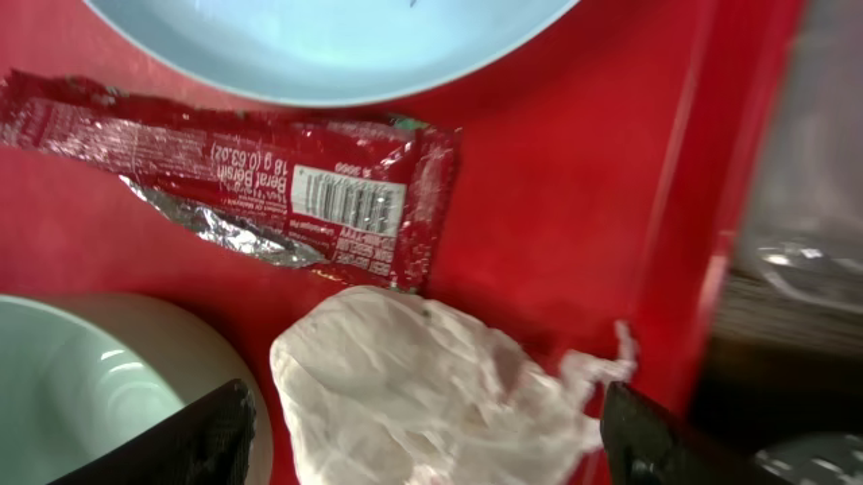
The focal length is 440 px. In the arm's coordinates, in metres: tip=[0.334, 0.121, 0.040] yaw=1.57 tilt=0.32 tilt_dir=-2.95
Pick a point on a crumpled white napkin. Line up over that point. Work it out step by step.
Crumpled white napkin: at (406, 377)
Spot straight below the gripper: (429, 379)
Error right in the image: about -0.006 m
Error up in the image: about 0.001 m
Image right, in the arm's axes = (cos(yaw), sin(yaw)) = (cos(1.57), sin(1.57)) = (0.001, 1.000)
Image up, in the arm's axes = (-sin(yaw), cos(yaw)) = (-1.000, 0.001)
Move = error right * image right + error up * image up = -0.006 * (0.001, 1.000) + 0.001 * (-1.000, 0.001) = (-0.001, -0.006) m
New position = tip + move = (0.334, 0.121) + (-0.001, -0.006) = (0.333, 0.115) m
Distance to move = sqrt((-0.001)^2 + (-0.006)^2) = 0.006 m
Lined up before moving (within 0.02 m)? 0.006 < 0.02, so yes
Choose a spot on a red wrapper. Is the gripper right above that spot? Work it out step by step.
Red wrapper: at (244, 177)
Spot straight below the gripper: (429, 379)
Error right in the image: about -0.055 m
Error up in the image: about 0.049 m
Image right, in the arm's axes = (cos(yaw), sin(yaw)) = (cos(1.57), sin(1.57)) = (0.001, 1.000)
Image up, in the arm's axes = (-sin(yaw), cos(yaw)) = (-1.000, 0.001)
Move = error right * image right + error up * image up = -0.055 * (0.001, 1.000) + 0.049 * (-1.000, 0.001) = (-0.049, -0.055) m
New position = tip + move = (0.334, 0.121) + (-0.049, -0.055) = (0.285, 0.066) m
Distance to move = sqrt((-0.049)^2 + (-0.055)^2) = 0.074 m
Lined up (within 0.02 m)? 0.074 >= 0.02, so no
